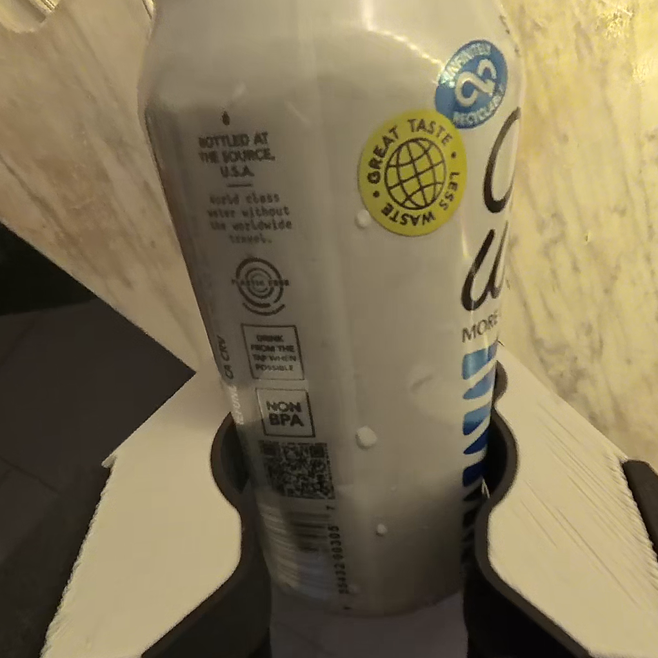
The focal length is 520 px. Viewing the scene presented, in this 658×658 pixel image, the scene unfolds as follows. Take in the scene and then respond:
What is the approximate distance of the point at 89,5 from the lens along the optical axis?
0.849 ft

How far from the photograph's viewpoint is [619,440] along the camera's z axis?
32.9 cm

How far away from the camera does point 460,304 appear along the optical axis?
8.0 centimetres

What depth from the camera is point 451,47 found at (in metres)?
0.07

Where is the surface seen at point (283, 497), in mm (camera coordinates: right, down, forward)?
(-8, 33, 98)

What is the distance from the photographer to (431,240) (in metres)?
0.08

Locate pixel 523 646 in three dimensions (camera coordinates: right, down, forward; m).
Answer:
(0.026, 0.042, 0.061)

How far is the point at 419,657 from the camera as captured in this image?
57.37 inches

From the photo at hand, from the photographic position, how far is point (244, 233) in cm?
7.8

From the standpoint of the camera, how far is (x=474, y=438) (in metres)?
0.09

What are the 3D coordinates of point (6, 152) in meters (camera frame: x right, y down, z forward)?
(-0.148, -0.079, 0.272)

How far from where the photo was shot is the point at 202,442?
0.10 m
